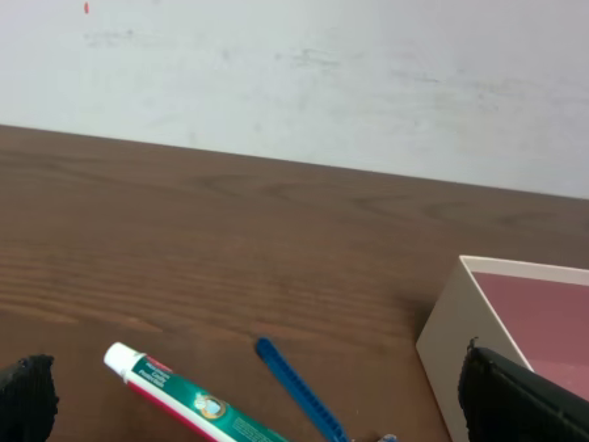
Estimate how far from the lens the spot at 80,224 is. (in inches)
around 15.7 inches

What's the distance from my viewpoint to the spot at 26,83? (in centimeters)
around 53.1 centimeters

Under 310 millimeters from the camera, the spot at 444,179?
no

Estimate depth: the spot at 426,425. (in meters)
around 0.291 meters

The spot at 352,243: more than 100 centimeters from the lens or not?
no

